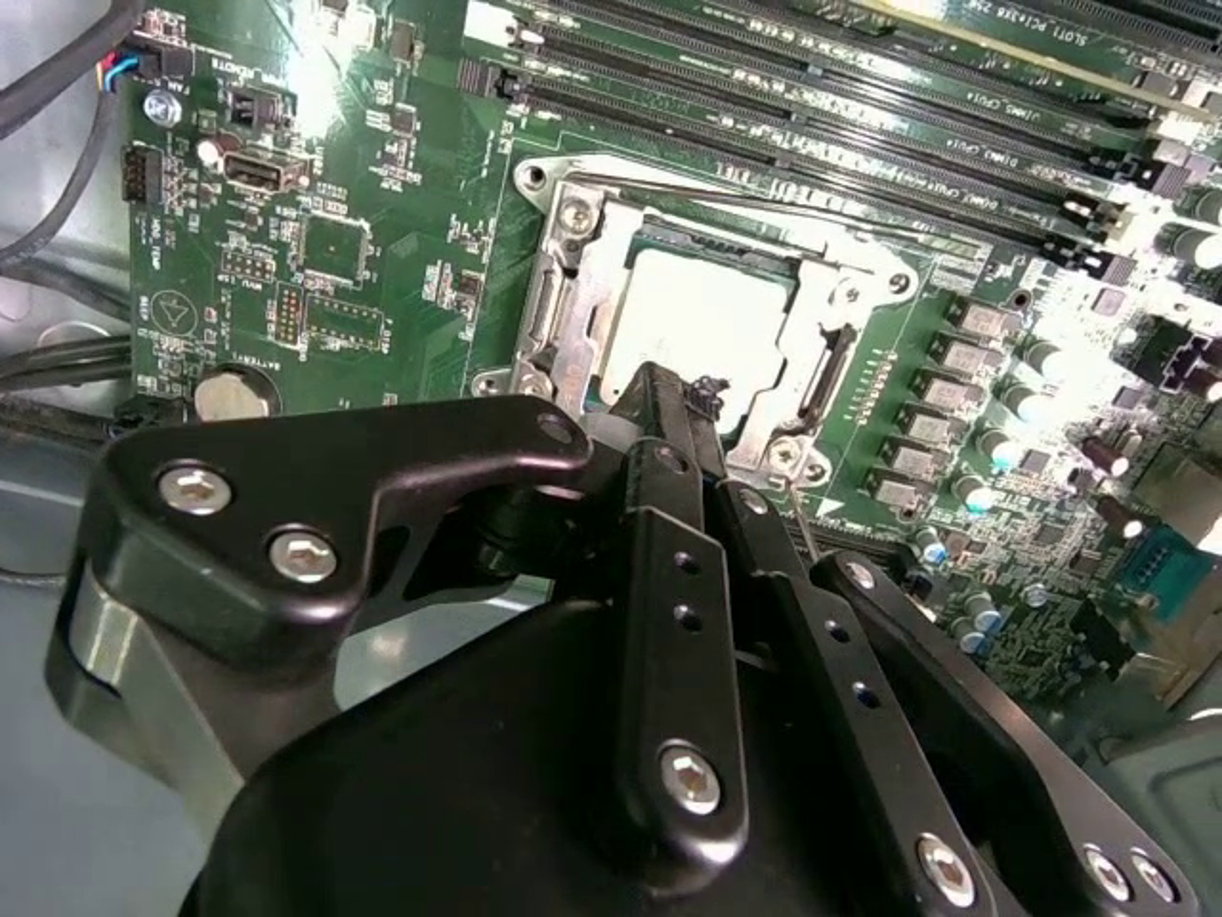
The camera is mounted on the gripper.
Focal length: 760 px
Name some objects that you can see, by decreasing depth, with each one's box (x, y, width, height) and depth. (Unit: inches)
1. cylindrical capacitor: [951, 617, 34, 38]; 9.1 in
2. cylindrical capacitor: [964, 592, 38, 42]; 9.0 in
3. cylindrical capacitor: [911, 527, 36, 38]; 8.6 in
4. cylindrical capacitor: [1094, 495, 52, 44]; 8.2 in
5. black cable: [0, 260, 130, 63]; 8.2 in
6. cylindrical capacitor: [955, 476, 42, 38]; 8.2 in
7. cylindrical capacitor: [1081, 437, 49, 41]; 8.0 in
8. cylindrical capacitor: [193, 367, 88, 55]; 7.9 in
9. cylindrical capacitor: [978, 428, 47, 44]; 7.9 in
10. black cable: [0, 94, 116, 177]; 7.7 in
11. cylindrical capacitor: [1002, 384, 50, 40]; 7.7 in
12. cylindrical capacitor: [1025, 342, 48, 42]; 7.5 in
13. cylindrical capacitor: [1184, 367, 38, 36]; 7.4 in
14. green motherboard: [120, 0, 1102, 701]; 7.4 in
15. cylindrical capacitor: [1193, 191, 29, 34]; 7.0 in
16. cylindrical capacitor: [1172, 229, 50, 40]; 7.0 in
17. black memory slot: [540, 48, 524, 170]; 6.9 in
18. black memory slot: [519, 84, 525, 172]; 6.8 in
19. black memory slot: [550, 0, 561, 155]; 6.4 in

